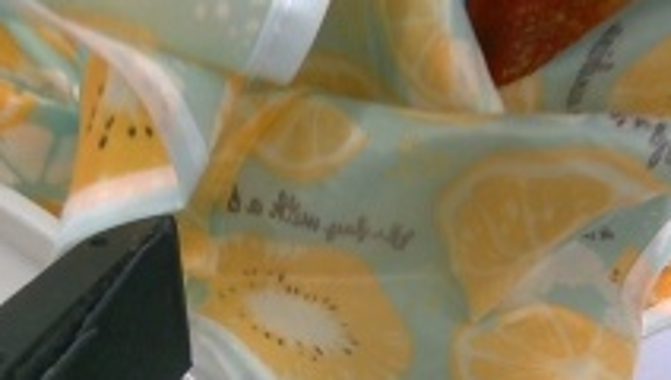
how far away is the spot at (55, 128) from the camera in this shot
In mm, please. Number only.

149

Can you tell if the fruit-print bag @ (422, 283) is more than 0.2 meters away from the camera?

no

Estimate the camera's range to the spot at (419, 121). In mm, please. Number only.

123

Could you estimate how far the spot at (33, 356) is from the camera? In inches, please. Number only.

2.6

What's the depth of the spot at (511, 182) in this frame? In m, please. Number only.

0.125

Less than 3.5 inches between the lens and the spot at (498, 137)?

no

